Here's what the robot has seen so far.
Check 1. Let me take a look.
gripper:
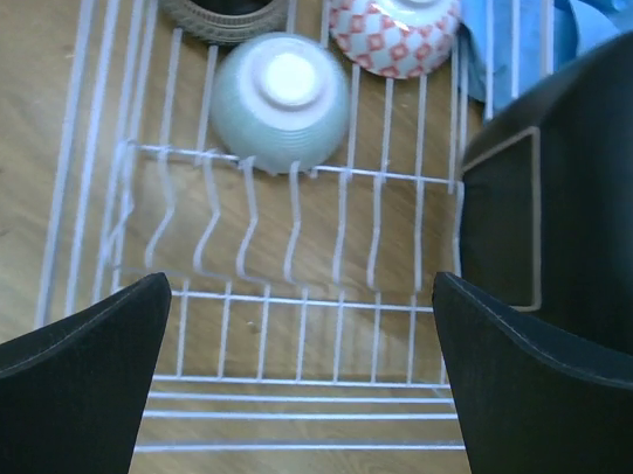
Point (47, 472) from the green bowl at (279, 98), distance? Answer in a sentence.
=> Taking depth into account, point (47, 472) and the green bowl at (279, 98) are 0.265 meters apart.
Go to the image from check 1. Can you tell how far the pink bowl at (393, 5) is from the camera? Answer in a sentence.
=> Measured from the camera, the pink bowl at (393, 5) is 0.341 meters away.
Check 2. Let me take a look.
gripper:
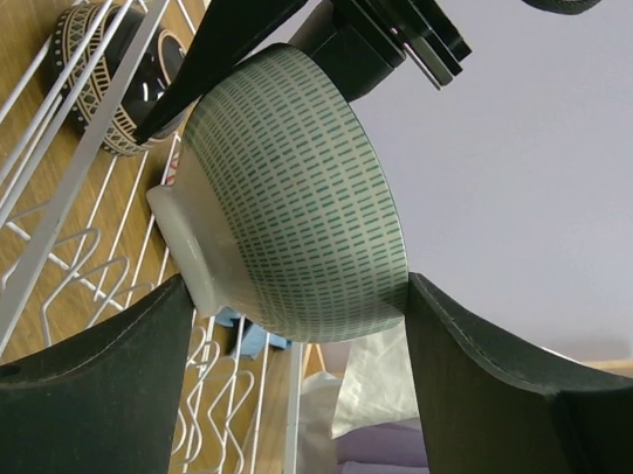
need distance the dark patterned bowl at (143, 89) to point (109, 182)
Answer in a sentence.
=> A string stretched from the dark patterned bowl at (143, 89) to point (109, 182) would measure 0.096 meters.
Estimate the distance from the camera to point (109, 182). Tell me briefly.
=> The camera sees point (109, 182) at a depth of 0.369 meters.
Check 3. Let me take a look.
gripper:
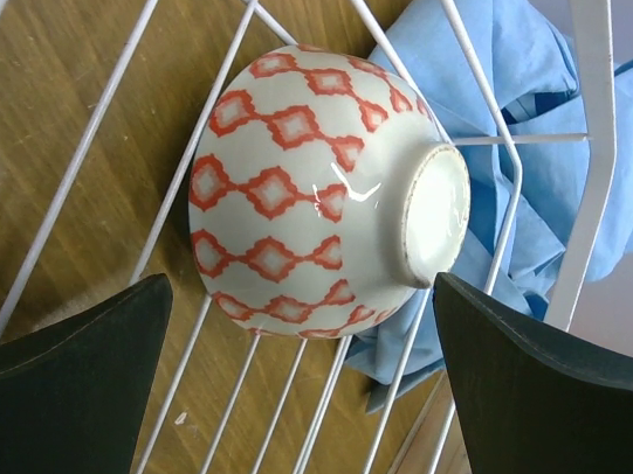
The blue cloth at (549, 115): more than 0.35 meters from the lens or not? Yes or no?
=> no
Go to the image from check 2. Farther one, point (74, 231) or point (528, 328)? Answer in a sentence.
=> Of point (74, 231) and point (528, 328), the camera is farther from point (528, 328).
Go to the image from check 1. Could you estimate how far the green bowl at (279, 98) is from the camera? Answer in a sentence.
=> The camera sees the green bowl at (279, 98) at a depth of 0.310 meters.
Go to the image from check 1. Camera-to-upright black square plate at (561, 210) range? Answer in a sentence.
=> From where the picture was taken, the upright black square plate at (561, 210) is about 0.233 meters away.
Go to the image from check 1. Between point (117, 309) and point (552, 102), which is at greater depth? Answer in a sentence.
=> Seen from the camera, of point (117, 309) and point (552, 102) the further one is point (552, 102).
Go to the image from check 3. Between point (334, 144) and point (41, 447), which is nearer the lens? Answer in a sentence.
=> Point (41, 447) and point (334, 144) differ in depth, and the closer of them is point (41, 447).
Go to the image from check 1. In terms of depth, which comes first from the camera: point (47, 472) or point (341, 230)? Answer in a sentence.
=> In the depth comparison of point (47, 472) and point (341, 230), the closer one is point (47, 472).
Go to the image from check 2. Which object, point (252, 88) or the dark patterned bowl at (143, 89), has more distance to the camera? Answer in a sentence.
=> Between point (252, 88) and the dark patterned bowl at (143, 89), the greater distance from the camera belongs to the dark patterned bowl at (143, 89).
